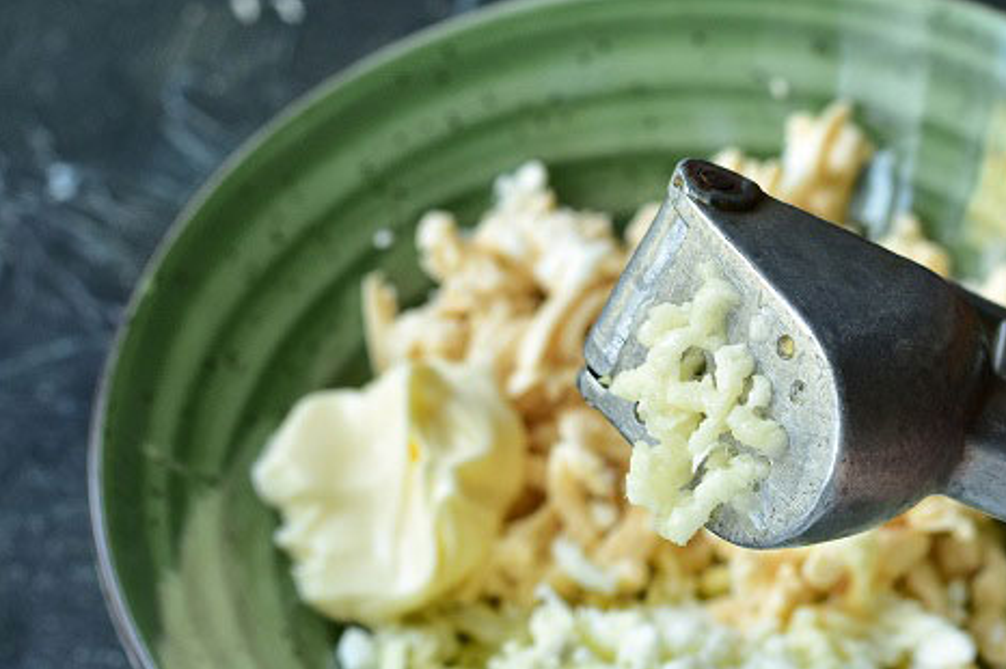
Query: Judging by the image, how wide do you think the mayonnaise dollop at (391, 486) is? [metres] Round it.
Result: Roughly 0.05 meters
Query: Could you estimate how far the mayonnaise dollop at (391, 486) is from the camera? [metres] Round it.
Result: Roughly 0.42 meters
